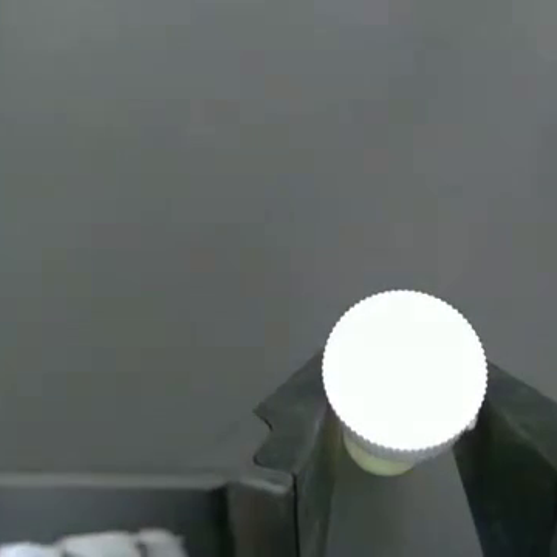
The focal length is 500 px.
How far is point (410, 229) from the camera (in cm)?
17.7
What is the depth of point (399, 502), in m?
0.138
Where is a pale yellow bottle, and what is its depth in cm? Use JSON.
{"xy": [401, 376], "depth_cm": 7.9}
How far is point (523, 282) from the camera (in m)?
0.173
